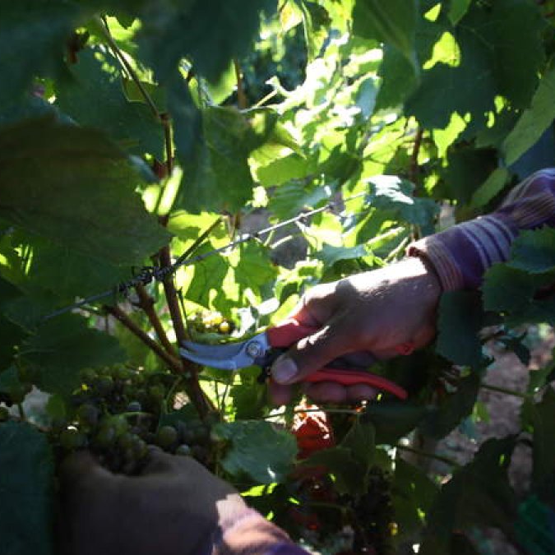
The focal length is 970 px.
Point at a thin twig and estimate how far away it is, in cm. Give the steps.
Position in the image: (182, 335)
Endpoints: (162, 247), (203, 418)
Apparent size = √((203 − 162)² + (418 − 247)²) = 176 px
True size ≈ 14.5 cm
Distance = focal length × true size / apparent size = 970 × 14.5 / 176 = 79.9 cm
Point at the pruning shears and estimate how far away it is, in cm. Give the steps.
Position in the image: (275, 349)
Endpoints: (182, 343), (407, 394)
Apparent size = √((407 − 182)² + (394 − 343)²) = 231 px
True size ≈ 19.5 cm
Distance = focal length × true size / apparent size = 970 × 19.5 / 231 = 81.9 cm
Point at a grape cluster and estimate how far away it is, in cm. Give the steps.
Position in the image: (129, 420)
Endpoints: (71, 406), (208, 440)
Apparent size = √((208 − 71)² + (440 − 406)²) = 141 px
True size ≈ 10.0 cm
Distance = focal length × true size / apparent size = 970 × 10.0 / 141 = 68.8 cm
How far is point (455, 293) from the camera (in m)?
0.820
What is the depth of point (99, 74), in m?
0.673
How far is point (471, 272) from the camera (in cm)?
83.6
